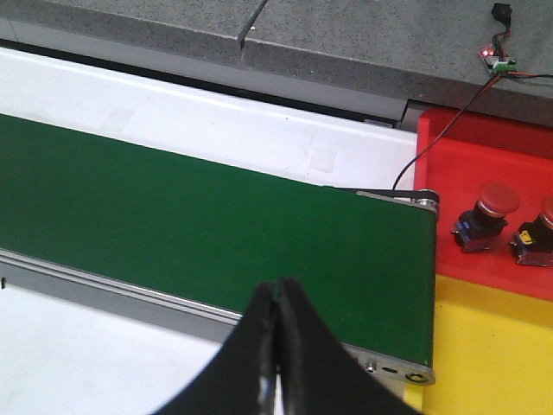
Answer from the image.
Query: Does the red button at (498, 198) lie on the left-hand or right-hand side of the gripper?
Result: right
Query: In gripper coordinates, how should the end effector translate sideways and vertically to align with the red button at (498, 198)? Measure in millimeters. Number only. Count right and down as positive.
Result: [209, 70]
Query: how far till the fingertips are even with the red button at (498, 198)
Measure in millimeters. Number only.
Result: 274
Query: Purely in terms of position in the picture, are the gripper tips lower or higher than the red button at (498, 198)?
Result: lower
